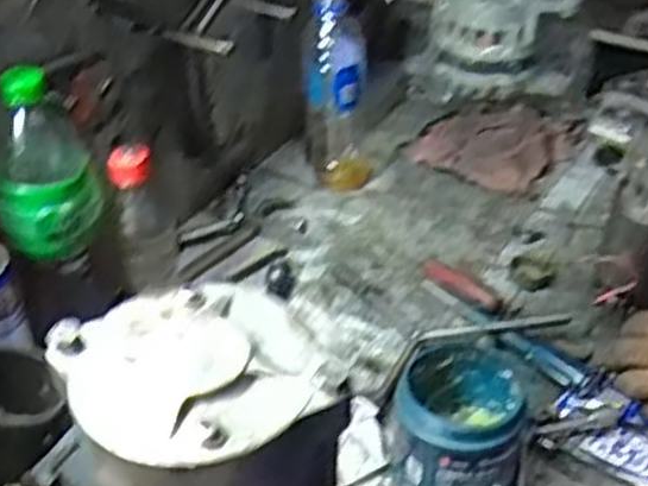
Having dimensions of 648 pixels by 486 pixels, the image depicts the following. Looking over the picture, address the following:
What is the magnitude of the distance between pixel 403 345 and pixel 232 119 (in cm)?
33.2

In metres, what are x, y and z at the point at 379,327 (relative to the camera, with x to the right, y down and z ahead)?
(0.051, 0.078, 0.825)

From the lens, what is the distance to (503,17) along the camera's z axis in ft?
3.400

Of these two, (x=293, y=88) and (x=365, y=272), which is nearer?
(x=365, y=272)

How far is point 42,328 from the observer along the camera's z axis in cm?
72.9

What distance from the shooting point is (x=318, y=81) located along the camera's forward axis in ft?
3.053

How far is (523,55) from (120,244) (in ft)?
1.782

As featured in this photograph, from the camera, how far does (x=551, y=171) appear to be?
3.386ft

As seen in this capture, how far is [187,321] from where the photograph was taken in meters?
0.297

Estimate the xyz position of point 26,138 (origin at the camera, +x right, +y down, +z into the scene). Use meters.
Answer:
(-0.211, -0.074, 0.646)

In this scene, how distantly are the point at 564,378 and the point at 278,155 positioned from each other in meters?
0.472

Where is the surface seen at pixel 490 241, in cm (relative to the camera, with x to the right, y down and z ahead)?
(17.2, 0.0, 94.2)

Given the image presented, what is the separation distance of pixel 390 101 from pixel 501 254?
335mm

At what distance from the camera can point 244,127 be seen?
39.54 inches

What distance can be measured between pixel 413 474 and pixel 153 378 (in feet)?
1.333

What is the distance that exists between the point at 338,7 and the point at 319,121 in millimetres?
128

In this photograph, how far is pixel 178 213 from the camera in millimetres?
942

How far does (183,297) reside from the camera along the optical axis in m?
0.308

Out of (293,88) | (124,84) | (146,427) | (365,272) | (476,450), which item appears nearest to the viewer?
(146,427)

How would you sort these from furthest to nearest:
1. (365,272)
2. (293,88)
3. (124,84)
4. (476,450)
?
1. (293,88)
2. (365,272)
3. (124,84)
4. (476,450)

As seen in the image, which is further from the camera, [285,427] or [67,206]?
[67,206]

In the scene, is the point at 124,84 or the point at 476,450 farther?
the point at 124,84

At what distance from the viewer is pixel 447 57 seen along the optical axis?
3.545 feet
